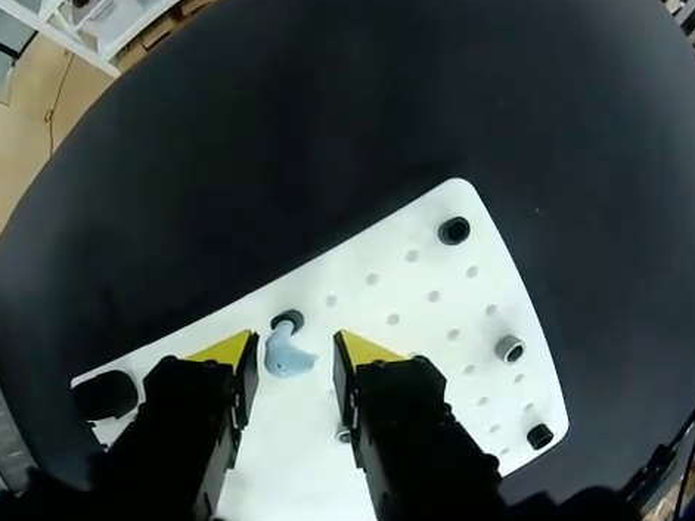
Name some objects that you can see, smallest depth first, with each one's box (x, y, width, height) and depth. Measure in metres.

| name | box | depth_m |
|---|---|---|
| light blue plastic part | [264, 320, 53, 58] | 0.101 |
| grey metal cylinder | [494, 335, 31, 30] | 0.105 |
| black cylindrical cap | [438, 217, 33, 28] | 0.120 |
| brown cardboard box | [142, 10, 37, 42] | 1.143 |
| brown cardboard box | [114, 37, 34, 35] | 1.180 |

